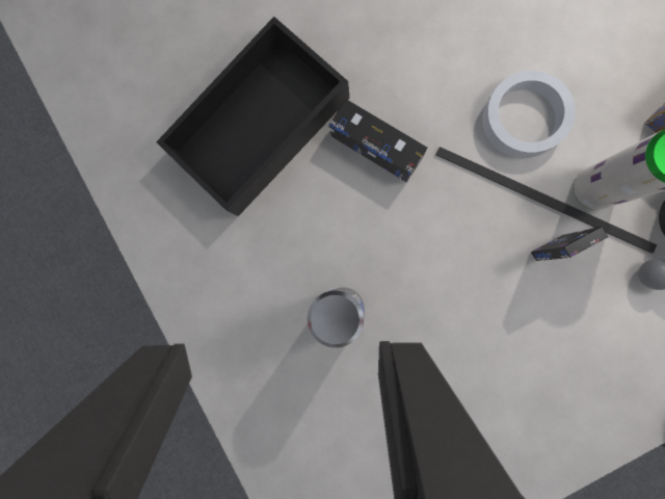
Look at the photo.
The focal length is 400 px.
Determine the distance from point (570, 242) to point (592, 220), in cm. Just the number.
10.5
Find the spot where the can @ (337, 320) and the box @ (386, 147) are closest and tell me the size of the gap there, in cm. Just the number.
15.1
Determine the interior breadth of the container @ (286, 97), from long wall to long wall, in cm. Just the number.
11.2
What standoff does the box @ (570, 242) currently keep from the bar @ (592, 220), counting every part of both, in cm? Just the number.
2.5
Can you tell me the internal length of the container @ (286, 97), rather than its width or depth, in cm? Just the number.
19.9
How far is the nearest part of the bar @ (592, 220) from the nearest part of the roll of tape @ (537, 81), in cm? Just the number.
2.7
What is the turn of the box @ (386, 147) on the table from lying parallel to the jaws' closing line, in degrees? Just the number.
34
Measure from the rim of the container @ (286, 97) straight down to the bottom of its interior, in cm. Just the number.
3.8
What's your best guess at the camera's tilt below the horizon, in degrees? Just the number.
84
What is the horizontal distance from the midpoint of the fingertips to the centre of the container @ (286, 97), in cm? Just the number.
25.0
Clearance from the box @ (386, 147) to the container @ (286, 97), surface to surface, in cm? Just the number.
1.1
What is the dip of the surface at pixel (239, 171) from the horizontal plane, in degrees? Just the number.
0
